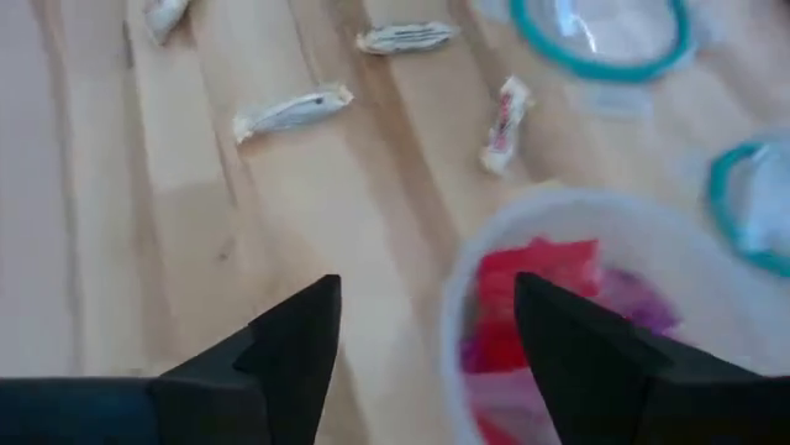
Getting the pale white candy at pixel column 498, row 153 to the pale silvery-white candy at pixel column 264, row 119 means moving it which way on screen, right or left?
left

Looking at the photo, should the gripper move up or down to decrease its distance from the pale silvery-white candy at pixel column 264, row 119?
up

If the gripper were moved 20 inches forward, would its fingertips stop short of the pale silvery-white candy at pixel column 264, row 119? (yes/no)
no

